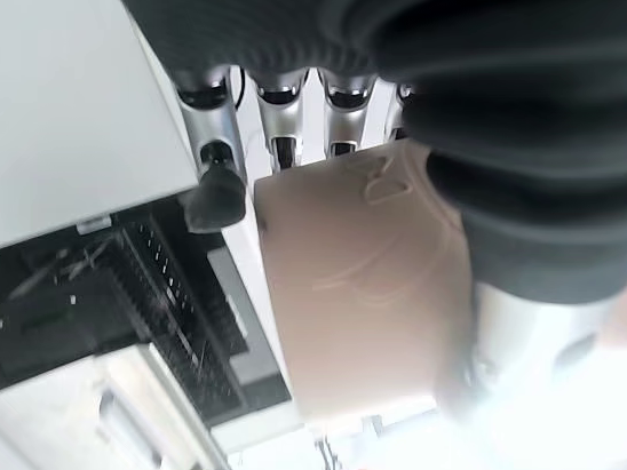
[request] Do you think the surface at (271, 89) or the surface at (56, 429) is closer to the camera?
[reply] In the comparison between the surface at (271, 89) and the surface at (56, 429), the closer to the camera is the surface at (271, 89).
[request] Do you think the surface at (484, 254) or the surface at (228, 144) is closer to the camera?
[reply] In the comparison between the surface at (484, 254) and the surface at (228, 144), the closer to the camera is the surface at (484, 254).
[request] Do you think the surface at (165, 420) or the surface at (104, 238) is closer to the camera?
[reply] In the comparison between the surface at (165, 420) and the surface at (104, 238), the closer to the camera is the surface at (165, 420).
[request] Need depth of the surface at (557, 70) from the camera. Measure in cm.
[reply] Measured from the camera, the surface at (557, 70) is 4.3 cm away.
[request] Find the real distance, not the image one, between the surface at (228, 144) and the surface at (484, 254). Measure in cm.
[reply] The surface at (228, 144) and the surface at (484, 254) sit about 9.3 cm from each other.
